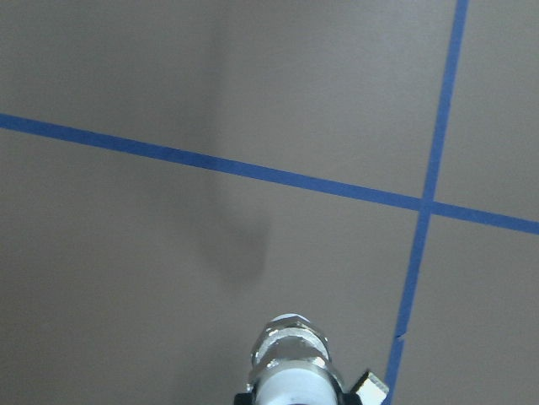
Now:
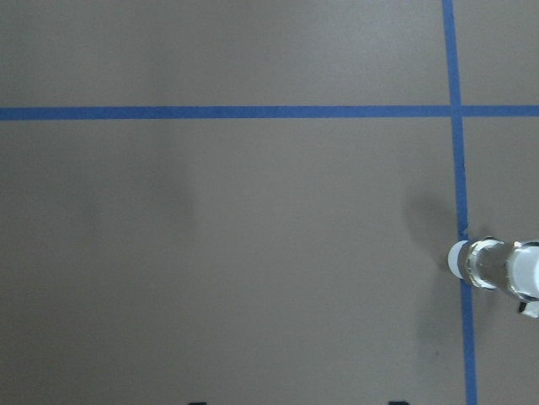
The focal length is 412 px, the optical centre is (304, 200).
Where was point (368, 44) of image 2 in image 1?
[286, 96]
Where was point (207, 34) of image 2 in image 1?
[98, 45]
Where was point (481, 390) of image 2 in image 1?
out of view
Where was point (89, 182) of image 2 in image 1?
out of view
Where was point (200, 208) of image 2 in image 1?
[42, 245]
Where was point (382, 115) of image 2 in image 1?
[283, 183]
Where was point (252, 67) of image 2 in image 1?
[141, 95]
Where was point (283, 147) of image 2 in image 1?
[156, 195]
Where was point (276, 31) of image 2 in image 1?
[180, 59]
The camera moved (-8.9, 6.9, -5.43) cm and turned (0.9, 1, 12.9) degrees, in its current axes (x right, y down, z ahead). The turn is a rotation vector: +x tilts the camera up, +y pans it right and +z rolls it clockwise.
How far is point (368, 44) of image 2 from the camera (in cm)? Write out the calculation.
Match in image 1: (286, 96)
Lens distortion: small
With the camera's turn undone = (286, 96) rotated by (-0.9, -1, -12.9) degrees = (257, 110)
Parallax in x = 257 - 368 = -111 px
Pixels from centre = 257 - 304 = -47 px
Depth = (focal length × move right - pixels from centre × move ahead) / parallax = (412 × (-8.9) - (-47) × (-5.43)) / (-111) = (-3666.8 - 255.21) / (-111) = -3922.01 / (-111) = 35.3 cm
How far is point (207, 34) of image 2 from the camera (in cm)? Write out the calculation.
Match in image 1: (98, 45)
Lens distortion: small
With the camera's turn undone = (98, 45) rotated by (-0.9, -1, -12.9) degrees = (61, 102)
Parallax in x = 61 - 207 = -146 px
Pixels from centre = 61 - 304 = -243 px
Depth = (focal length × move right - pixels from centre × move ahead) / parallax = (412 × (-8.9) - (-243) × (-5.43)) / (-146) = (-3666.8 - 1319.49) / (-146) = -4986.29 / (-146) = 34.2 cm
